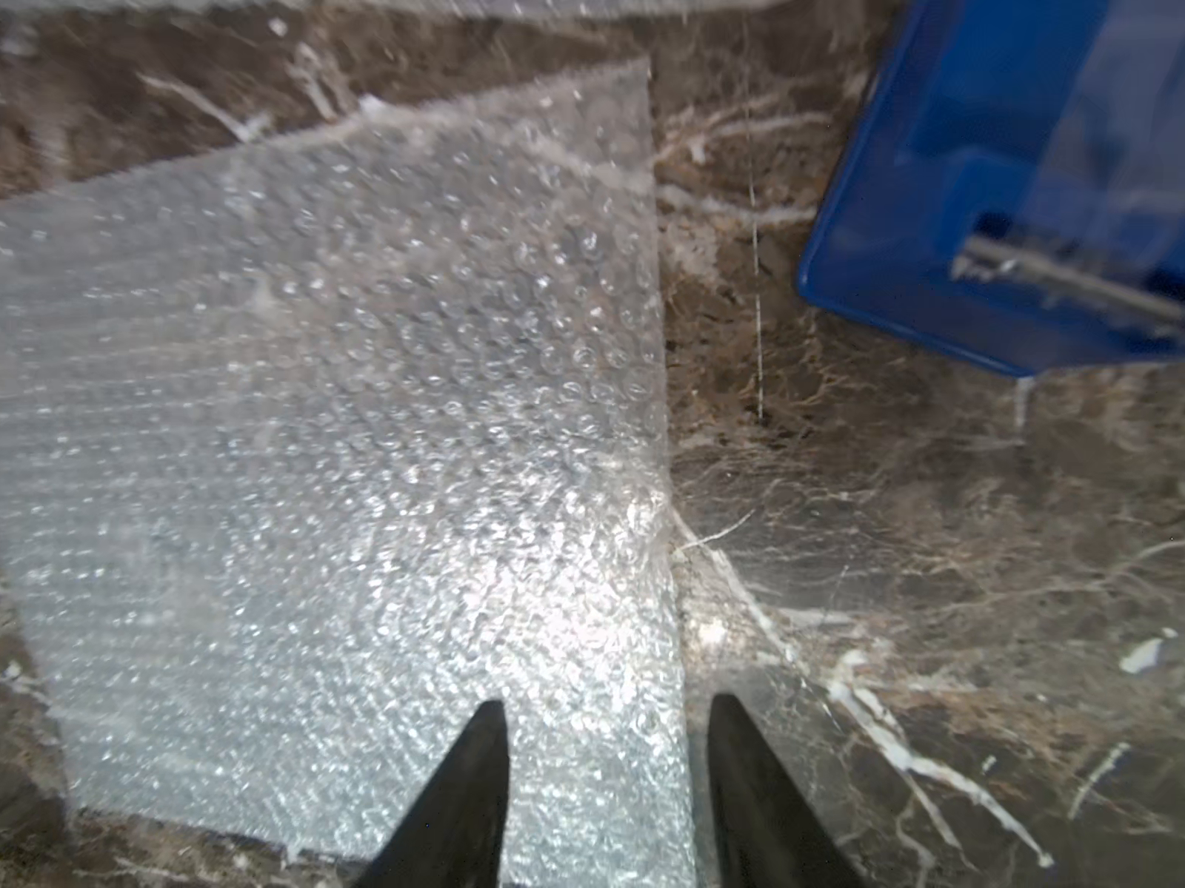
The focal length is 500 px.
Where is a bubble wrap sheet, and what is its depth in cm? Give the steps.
Position in the image: (301, 362)
Edge pixels: (272, 142), (312, 847)
Size in pixels = √((312 - 272)² + (847 - 142)²) = 706 px
Physical size ≈ 26.4 cm
Depth = focal length × physical size / size in pixels = 500 × 26.4 / 706 = 18.7 cm
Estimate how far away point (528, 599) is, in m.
0.171
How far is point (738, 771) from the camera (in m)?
0.075
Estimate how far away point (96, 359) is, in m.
0.192
